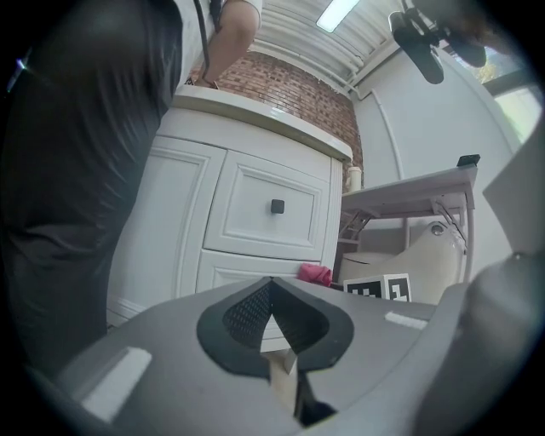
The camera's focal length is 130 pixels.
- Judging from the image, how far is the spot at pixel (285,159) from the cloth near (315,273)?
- 11.1 inches
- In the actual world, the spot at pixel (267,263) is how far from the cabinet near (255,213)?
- 4.5 inches
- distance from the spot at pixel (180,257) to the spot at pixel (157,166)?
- 7.9 inches
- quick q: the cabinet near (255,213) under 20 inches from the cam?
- Yes
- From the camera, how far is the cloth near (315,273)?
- 10.3 inches
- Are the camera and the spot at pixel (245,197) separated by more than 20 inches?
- No
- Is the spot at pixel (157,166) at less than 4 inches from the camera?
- No
